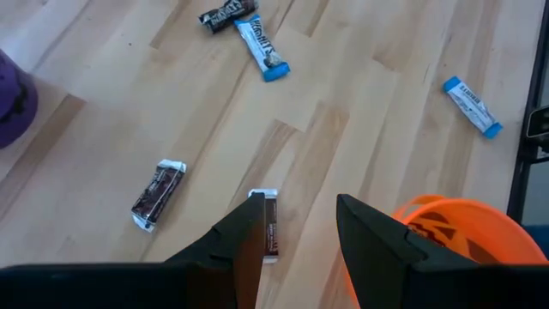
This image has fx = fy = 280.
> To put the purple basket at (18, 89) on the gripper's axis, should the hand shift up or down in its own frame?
Up.
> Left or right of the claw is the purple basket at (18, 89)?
Left.
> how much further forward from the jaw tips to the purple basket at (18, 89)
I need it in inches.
Approximately 7.0 inches.
